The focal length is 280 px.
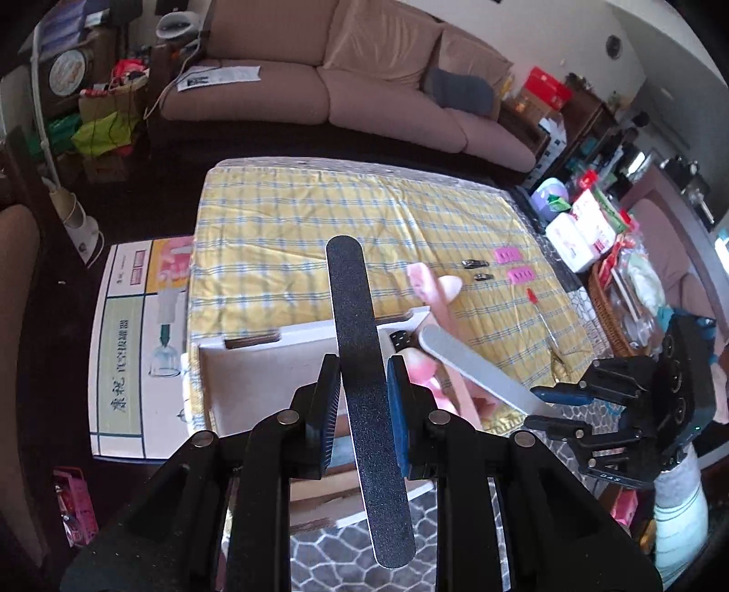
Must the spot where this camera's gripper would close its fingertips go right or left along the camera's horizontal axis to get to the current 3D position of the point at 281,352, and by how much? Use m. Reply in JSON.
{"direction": "left", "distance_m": 0.077}

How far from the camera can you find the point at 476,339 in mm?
401

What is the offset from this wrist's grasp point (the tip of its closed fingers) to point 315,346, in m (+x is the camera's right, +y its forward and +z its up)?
(-0.046, 0.142, -0.018)

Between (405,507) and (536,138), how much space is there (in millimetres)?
1935

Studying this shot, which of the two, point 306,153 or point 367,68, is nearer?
point 306,153

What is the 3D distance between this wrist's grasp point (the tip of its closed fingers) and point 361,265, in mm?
54

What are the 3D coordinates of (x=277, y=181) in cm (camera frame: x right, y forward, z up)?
(-15.0, 45.3, 19.8)

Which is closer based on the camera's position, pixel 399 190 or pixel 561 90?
pixel 399 190

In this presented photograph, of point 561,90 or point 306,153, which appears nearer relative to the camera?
point 306,153

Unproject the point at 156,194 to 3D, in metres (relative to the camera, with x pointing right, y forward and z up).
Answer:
(-0.819, 0.849, 0.394)

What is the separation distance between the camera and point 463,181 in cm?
69.6

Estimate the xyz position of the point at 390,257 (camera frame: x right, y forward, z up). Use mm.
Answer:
(44, 433, 56)

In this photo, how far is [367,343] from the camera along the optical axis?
0.435 feet

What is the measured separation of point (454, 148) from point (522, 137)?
0.75 m

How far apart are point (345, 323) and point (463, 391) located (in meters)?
0.21

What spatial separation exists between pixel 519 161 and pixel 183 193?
168.3 cm

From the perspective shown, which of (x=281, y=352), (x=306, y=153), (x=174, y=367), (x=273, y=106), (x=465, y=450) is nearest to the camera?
(x=465, y=450)

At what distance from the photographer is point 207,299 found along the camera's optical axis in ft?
0.99

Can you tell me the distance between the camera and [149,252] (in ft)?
1.43

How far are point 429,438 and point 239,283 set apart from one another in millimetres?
311

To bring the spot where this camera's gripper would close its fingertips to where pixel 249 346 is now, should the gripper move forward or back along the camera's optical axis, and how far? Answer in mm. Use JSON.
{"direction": "forward", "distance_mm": 115}

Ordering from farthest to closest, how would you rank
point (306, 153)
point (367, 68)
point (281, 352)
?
point (367, 68)
point (306, 153)
point (281, 352)

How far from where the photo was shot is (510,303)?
47.8cm

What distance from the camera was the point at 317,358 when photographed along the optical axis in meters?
0.27

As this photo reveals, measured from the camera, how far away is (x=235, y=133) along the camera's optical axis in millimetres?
808

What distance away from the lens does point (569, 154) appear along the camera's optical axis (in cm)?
175.0

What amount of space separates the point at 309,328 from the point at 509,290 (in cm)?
41.4
